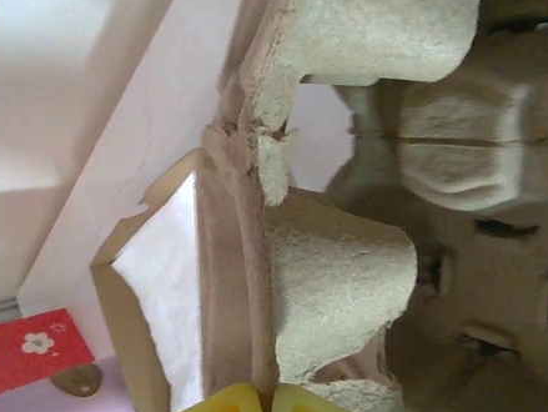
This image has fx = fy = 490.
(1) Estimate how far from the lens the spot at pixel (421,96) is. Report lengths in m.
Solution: 0.145 m, roughly.
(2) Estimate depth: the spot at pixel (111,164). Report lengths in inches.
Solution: It's roughly 19.2 in from the lens.
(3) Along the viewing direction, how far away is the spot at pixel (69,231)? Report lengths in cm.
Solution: I'd say 61.5 cm.
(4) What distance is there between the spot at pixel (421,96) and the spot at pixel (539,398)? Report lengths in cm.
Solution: About 10.1 cm apart.
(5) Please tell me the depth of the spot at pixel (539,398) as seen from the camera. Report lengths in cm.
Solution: Roughly 15.1 cm from the viewpoint.
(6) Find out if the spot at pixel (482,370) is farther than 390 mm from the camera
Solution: no
